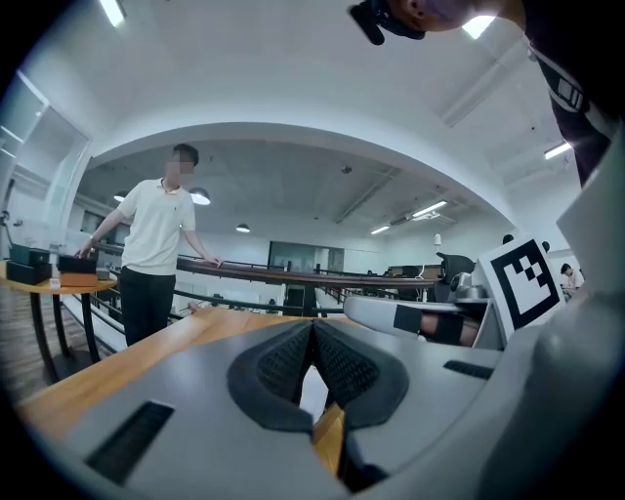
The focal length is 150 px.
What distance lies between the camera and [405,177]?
3164mm

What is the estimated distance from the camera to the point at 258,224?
6.550m

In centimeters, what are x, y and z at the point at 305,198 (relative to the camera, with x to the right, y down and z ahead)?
(-28.9, -177.7, 508.1)

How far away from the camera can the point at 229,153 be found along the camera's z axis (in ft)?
9.342

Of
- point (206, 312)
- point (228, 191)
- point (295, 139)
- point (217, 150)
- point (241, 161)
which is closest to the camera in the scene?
point (206, 312)

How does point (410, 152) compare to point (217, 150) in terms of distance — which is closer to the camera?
point (410, 152)

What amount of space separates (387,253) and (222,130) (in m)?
7.252

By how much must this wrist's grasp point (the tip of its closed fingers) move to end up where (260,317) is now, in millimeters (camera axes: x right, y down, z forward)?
(-301, 330, 637)

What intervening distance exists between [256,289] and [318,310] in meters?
6.586

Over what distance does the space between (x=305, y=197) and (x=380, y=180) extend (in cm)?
255.5

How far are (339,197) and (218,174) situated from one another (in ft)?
12.702

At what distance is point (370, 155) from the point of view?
1325 millimetres

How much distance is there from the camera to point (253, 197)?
5037 millimetres

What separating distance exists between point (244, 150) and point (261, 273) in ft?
10.877

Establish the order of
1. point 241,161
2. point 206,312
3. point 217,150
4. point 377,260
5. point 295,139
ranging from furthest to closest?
point 377,260, point 241,161, point 217,150, point 295,139, point 206,312

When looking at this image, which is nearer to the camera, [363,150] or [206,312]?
[206,312]

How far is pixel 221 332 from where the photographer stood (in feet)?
1.647

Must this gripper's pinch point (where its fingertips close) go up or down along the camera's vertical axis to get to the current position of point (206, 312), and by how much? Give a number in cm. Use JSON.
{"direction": "down", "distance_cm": 29.1}

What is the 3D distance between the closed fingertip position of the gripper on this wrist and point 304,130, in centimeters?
149.2

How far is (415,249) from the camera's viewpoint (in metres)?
5.248

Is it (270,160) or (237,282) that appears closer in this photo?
(270,160)

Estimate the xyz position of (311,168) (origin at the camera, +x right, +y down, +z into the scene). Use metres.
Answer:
(-0.058, -2.057, 3.506)

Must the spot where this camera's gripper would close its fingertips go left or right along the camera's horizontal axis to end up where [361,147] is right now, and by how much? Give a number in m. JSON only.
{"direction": "right", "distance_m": 0.466}

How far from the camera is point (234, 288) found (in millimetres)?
6575

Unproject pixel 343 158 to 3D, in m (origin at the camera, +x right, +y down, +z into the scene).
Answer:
(0.690, -2.079, 3.065)

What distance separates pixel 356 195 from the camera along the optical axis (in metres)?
4.591

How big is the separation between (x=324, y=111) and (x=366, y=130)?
17.67 inches
